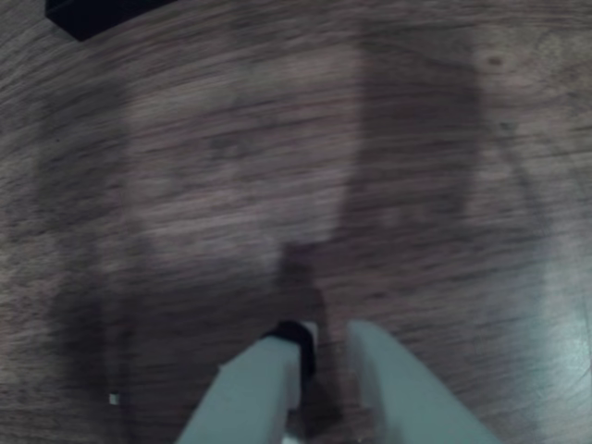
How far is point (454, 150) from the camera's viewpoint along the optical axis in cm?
13.9

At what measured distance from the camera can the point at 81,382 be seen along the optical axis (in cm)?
14.3

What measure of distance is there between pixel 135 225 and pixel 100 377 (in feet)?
0.208

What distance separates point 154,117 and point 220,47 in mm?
37

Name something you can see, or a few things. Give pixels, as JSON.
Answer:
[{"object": "black box", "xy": [87, 15]}]

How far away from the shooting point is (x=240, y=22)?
0.153 m

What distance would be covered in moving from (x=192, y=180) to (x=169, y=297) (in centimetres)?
4.2

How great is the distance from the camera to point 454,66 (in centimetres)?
14.2

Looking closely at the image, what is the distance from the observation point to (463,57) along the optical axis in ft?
0.467

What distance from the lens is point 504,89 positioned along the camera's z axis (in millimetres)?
139

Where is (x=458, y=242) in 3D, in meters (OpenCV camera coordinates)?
(0.058, 0.011, 0.135)

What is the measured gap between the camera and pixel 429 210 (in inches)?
5.41

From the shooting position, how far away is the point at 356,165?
0.465 feet

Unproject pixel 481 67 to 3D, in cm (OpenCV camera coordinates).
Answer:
(7.5, -5.5, 14.1)

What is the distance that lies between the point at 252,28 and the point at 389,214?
0.287 feet
